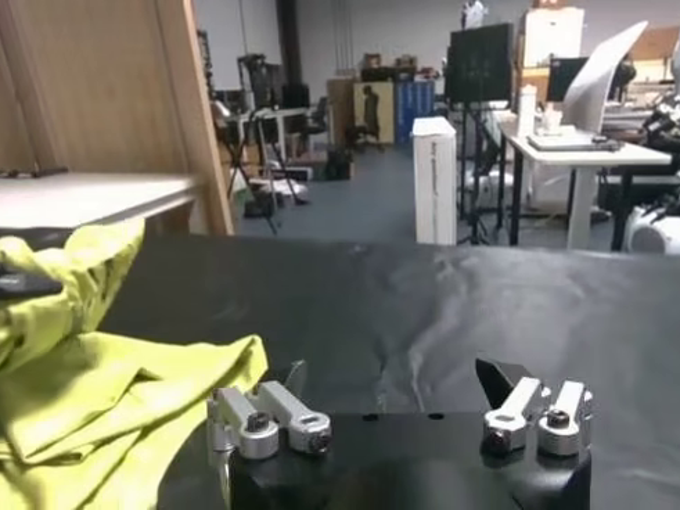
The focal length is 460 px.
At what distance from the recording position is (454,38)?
212.8cm

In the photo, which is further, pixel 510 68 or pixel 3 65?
pixel 510 68

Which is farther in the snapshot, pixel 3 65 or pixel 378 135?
pixel 378 135

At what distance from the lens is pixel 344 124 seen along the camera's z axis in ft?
19.958

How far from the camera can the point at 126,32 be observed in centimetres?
153.3

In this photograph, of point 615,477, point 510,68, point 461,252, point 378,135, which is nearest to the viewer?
point 615,477

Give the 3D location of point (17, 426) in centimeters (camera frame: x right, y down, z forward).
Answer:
(-19.8, 10.5, 29.1)

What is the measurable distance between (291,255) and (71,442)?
39.0cm

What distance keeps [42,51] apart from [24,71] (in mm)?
100

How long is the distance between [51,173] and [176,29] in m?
0.614

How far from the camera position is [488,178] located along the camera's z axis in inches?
146.82

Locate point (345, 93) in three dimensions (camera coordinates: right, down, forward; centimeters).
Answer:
(8.2, -209.3, 596.7)

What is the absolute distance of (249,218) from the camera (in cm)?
390.5

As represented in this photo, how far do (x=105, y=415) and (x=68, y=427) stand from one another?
23 millimetres

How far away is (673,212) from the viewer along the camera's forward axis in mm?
1869

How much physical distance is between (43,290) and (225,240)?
46.4 centimetres

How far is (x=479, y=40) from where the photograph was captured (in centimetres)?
204.9

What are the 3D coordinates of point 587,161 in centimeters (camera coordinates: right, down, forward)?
(69.8, -26.3, 123.9)

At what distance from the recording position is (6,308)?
0.879 ft

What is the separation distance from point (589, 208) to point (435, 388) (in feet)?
4.265

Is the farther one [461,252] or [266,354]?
[461,252]

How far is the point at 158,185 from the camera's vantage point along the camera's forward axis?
130.6 cm

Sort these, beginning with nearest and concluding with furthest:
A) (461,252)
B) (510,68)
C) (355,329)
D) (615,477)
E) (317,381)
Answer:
(615,477) < (317,381) < (355,329) < (461,252) < (510,68)
